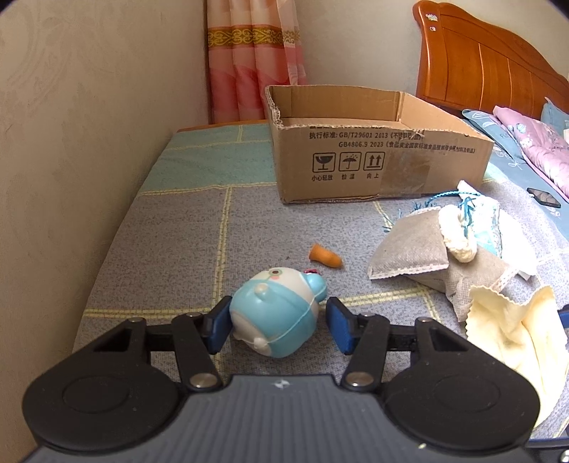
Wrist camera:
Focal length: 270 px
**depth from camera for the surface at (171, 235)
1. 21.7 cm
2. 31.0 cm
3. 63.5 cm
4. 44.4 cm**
1.

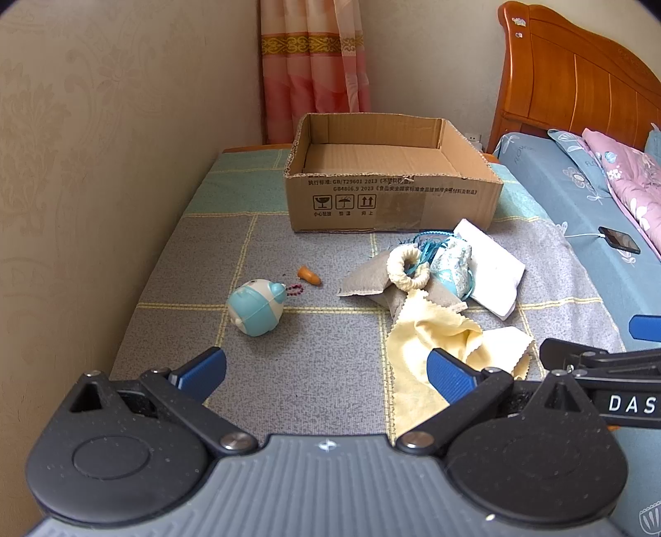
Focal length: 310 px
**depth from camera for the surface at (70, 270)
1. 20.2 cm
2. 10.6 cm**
1.

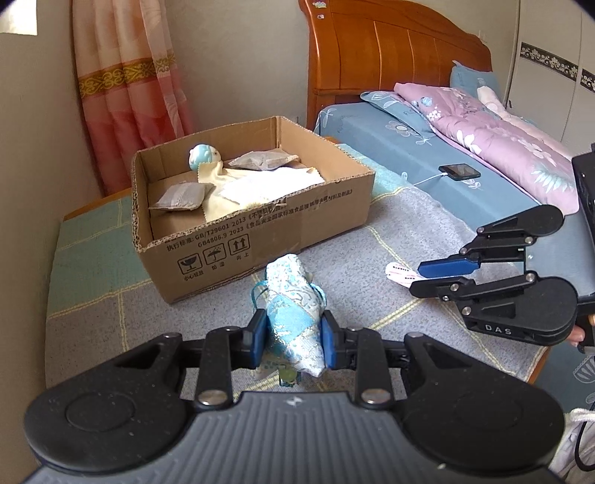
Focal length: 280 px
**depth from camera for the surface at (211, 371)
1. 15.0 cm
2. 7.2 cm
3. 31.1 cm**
2.

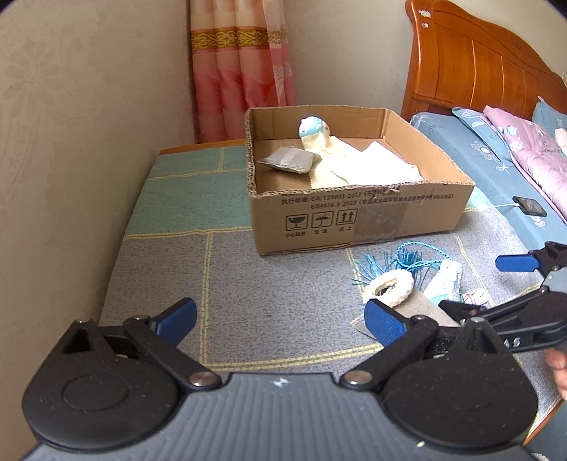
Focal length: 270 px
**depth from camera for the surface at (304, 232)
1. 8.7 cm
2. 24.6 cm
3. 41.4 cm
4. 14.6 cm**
2.

